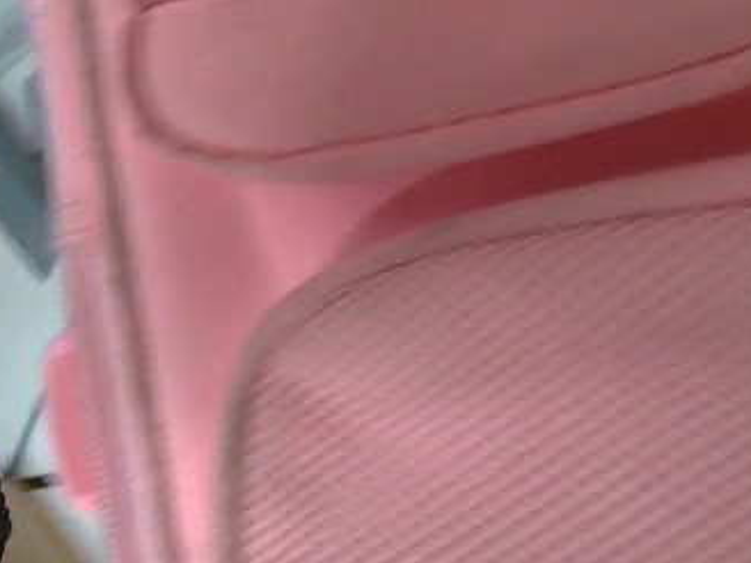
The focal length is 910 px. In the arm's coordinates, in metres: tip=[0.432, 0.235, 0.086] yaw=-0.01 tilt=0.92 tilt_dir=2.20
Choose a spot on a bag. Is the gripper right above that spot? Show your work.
Bag: at (523, 417)
Where the gripper would land: (560, 464)
Offset right in the image ≈ -0.005 m
Offset up in the image ≈ 0.005 m
Image right, in the arm's axes = (cos(yaw), sin(yaw)) = (cos(-0.01), sin(-0.01)) = (1.000, -0.010)
Image up, in the arm's axes = (-sin(yaw), cos(yaw)) = (0.010, 1.000)
Move = offset right * image right + offset up * image up = -0.005 * (1.000, -0.010) + 0.005 * (0.010, 1.000) = (-0.005, 0.005) m
Target = tip + move = (0.432, 0.235) + (-0.005, 0.005) = (0.427, 0.240) m
Distance to move = sqrt((-0.005)^2 + 0.005^2) = 0.007 m
Lined up (within 0.02 m)? 0.007 < 0.02, so yes
